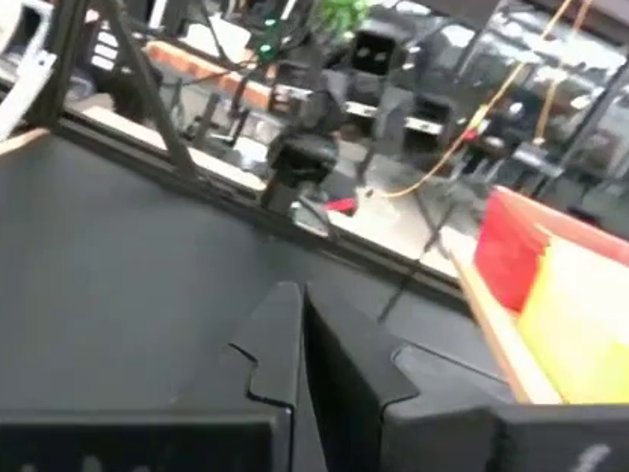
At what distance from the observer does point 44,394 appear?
1.052 ft

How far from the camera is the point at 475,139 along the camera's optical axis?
14.340 feet

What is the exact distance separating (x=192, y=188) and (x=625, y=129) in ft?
14.830

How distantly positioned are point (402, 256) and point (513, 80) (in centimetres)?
395.3

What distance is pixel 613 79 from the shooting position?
4.139 metres

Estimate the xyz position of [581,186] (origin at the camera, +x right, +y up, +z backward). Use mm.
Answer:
(2267, 424, -4447)

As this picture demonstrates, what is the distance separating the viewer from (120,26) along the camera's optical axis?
62.4cm

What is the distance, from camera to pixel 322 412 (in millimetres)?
91

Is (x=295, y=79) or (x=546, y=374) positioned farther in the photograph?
(x=295, y=79)

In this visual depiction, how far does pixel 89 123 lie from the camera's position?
2.372ft

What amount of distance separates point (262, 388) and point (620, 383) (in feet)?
0.955

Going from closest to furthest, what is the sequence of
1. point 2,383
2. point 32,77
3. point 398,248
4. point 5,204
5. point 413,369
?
point 413,369 < point 2,383 < point 5,204 < point 32,77 < point 398,248

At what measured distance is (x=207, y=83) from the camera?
5.432ft

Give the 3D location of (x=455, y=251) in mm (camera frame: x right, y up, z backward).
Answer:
(139, -15, -509)

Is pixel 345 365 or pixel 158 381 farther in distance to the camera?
pixel 158 381

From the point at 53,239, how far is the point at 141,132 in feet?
1.222

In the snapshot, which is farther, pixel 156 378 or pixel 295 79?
pixel 295 79

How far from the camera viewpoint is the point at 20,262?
1.370 ft

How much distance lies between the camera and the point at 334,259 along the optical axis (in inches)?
28.42

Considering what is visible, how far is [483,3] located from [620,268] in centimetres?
426.6

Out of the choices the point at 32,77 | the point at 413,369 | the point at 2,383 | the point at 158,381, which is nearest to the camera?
the point at 413,369

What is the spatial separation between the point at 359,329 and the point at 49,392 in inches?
12.57

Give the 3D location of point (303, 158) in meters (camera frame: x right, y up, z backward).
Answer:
(-0.018, 0.109, -0.692)
